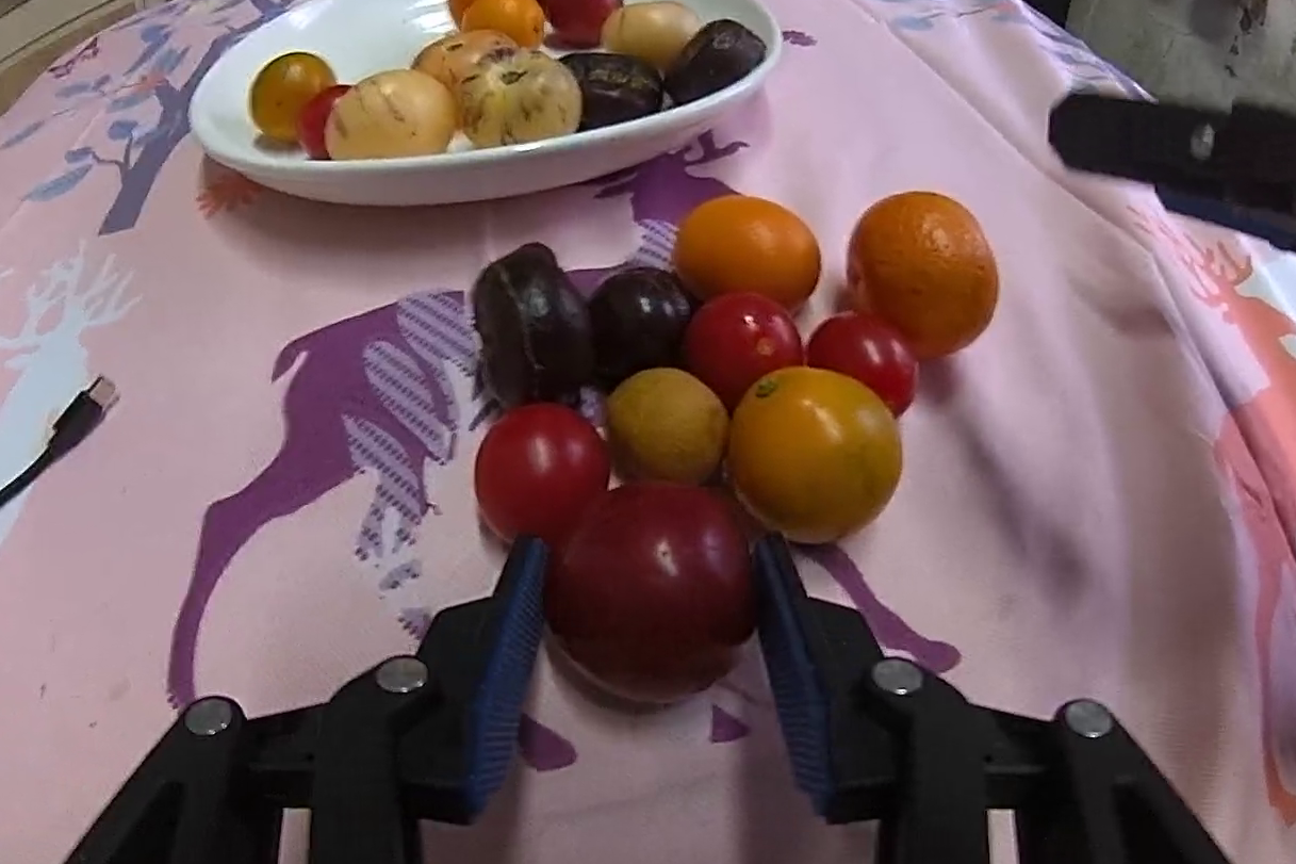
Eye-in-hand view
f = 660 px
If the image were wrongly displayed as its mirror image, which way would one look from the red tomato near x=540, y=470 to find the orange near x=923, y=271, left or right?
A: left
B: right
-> A
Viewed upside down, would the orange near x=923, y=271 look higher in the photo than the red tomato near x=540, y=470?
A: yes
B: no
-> B
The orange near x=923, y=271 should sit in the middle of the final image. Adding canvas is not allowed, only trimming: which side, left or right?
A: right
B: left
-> B
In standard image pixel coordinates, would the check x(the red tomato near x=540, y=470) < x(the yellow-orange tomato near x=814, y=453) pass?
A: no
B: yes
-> B
